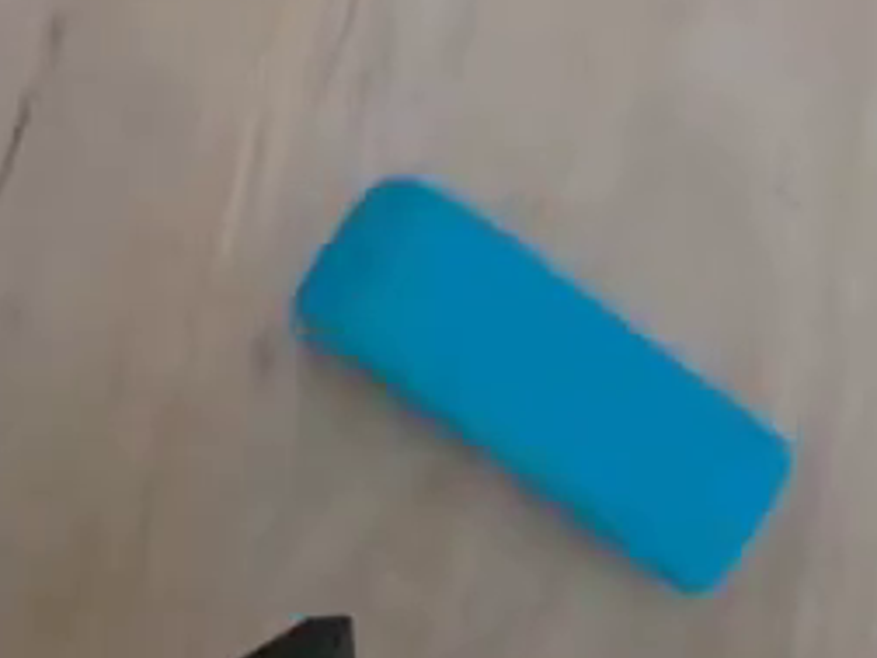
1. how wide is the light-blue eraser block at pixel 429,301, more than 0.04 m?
No
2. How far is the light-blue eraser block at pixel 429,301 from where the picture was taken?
12.9 cm
